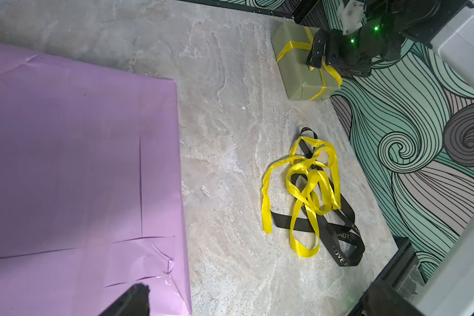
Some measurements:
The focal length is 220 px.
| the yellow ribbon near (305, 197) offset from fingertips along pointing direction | 33 centimeters. |
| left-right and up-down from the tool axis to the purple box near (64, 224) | Left 15 centimeters; down 3 centimeters. |
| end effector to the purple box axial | 7 centimeters. |
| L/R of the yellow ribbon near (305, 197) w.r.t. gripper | Right. |
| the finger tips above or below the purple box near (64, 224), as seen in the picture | Below. |
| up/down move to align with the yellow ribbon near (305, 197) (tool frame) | Down 18 centimeters. |
